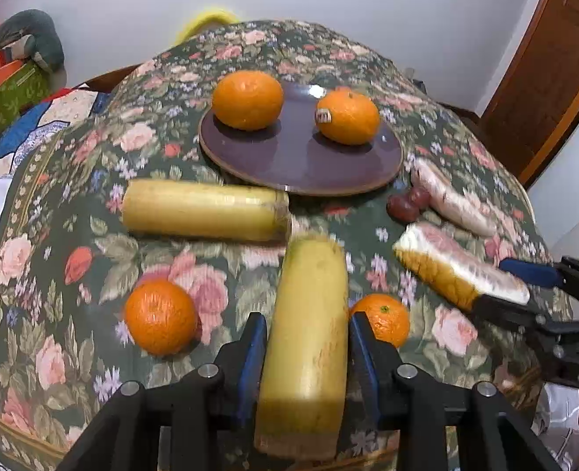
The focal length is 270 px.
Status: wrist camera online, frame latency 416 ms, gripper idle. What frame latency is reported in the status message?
The reported frame latency is 416 ms.
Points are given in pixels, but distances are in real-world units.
Distance, the point at (119, 158) to the point at (116, 127)?
Best guess: 6.2 centimetres.
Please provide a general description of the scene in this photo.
A table with a floral covering holds a dark round plate bearing two orange, rounded items. Further orange rounded items and several elongated, yellowish pieces lie around it. Black gripper parts are visible at the bottom and at the right edge.
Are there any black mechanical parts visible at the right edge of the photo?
Yes, black mechanical parts are visible there.
If I'm looking through this camera, how far away is the point at (419, 184)?
Somewhere near 21.3 centimetres.
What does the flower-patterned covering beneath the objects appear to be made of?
Printed fabric
